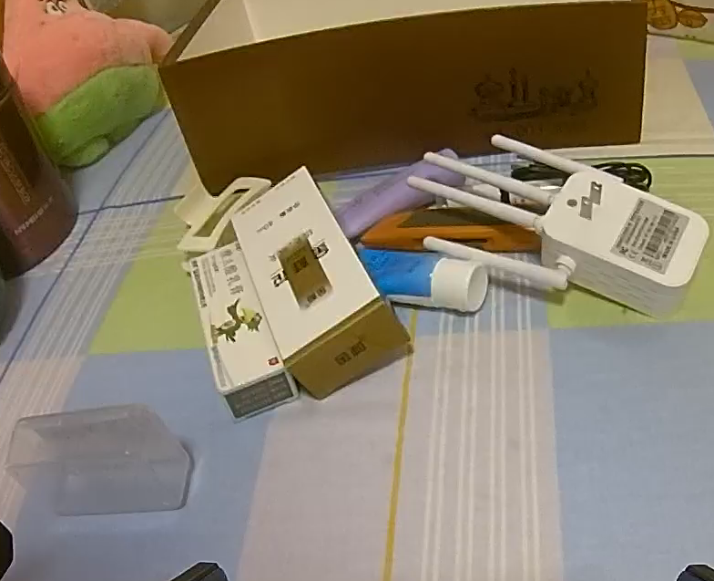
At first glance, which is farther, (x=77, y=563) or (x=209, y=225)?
(x=209, y=225)

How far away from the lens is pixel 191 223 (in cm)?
46.8

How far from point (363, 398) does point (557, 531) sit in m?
0.121

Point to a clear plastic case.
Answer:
[103, 461]

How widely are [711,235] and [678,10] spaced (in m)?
0.333

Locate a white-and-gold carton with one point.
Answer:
(317, 278)

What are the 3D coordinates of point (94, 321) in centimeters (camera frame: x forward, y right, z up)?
(45.8, -18.6, -1.6)

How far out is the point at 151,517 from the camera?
0.315 metres

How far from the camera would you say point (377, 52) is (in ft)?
1.470

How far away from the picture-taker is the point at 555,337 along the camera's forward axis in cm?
34.7

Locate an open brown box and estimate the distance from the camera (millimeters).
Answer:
(408, 77), 461 millimeters

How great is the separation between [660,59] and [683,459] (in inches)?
17.68

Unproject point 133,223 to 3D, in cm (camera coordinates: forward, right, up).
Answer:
(54.5, -18.6, 6.0)

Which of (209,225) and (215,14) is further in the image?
(215,14)

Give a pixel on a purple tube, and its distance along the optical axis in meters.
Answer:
[381,205], 0.450 meters

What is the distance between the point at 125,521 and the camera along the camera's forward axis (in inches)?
12.47

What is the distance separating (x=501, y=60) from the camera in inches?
17.50

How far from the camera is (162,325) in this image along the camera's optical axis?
43.1 centimetres

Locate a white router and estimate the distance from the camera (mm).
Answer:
[636,242], 337 mm

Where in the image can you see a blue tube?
(426, 278)

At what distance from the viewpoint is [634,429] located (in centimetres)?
29.4

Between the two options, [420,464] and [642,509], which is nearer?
[642,509]

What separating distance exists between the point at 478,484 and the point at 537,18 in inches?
12.02
